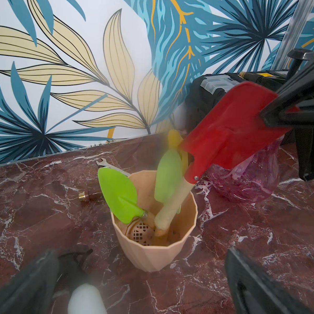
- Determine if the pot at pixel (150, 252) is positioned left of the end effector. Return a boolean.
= false
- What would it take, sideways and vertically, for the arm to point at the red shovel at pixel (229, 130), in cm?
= 8.4 right and 3.3 up
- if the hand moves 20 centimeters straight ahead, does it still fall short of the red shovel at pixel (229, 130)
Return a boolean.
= false
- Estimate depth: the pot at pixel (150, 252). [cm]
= 23.2
